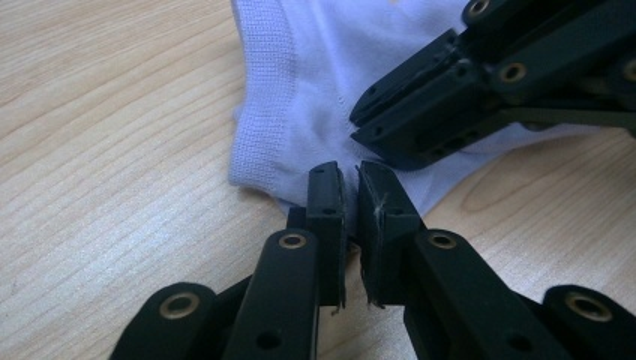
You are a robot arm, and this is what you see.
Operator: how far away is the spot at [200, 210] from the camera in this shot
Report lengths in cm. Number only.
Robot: 11.3
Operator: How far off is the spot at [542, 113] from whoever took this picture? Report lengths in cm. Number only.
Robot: 7.5
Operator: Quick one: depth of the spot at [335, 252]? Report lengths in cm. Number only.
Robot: 7.2
